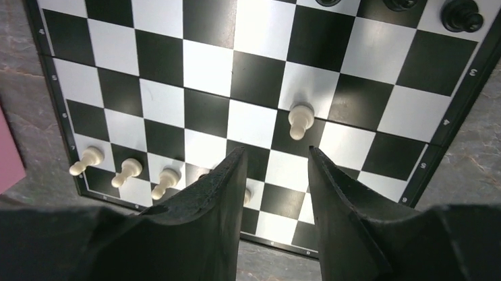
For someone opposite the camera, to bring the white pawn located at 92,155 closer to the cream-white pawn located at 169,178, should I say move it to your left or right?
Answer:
left
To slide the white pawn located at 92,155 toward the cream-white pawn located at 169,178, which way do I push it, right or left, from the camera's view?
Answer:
right
